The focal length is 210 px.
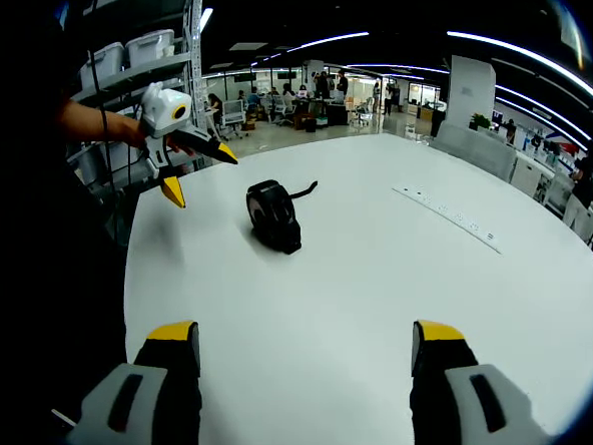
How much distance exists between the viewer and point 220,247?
1.042ft

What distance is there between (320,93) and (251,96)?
2.003 meters

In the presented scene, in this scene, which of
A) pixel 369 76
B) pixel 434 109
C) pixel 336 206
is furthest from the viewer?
pixel 369 76

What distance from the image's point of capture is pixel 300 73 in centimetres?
525.5

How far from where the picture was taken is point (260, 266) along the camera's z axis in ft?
0.927

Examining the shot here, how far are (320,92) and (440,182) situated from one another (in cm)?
493.6

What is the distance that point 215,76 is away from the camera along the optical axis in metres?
4.791

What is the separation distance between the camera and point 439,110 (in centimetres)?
395.8

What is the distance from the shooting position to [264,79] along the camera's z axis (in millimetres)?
5216

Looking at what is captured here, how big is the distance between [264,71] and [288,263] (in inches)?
263.06

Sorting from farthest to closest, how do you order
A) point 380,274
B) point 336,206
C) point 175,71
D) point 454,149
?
1. point 175,71
2. point 454,149
3. point 336,206
4. point 380,274

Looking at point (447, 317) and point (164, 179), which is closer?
point (447, 317)

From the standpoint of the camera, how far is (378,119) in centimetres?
481.3

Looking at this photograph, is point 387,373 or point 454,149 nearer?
point 387,373

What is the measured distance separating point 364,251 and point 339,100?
5.292 m

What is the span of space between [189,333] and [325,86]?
541.8 centimetres

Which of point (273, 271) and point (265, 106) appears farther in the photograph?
point (265, 106)

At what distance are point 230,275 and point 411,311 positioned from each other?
23.3 cm

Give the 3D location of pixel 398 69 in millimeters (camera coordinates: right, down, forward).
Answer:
(2918, -4529, 4506)

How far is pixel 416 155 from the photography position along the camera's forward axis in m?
0.694

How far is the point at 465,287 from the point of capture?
0.717 ft

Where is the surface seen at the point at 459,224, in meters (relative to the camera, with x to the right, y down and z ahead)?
(0.325, 0.002, 0.334)

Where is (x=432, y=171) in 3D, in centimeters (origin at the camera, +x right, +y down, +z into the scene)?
(42.9, -16.3, 56.2)
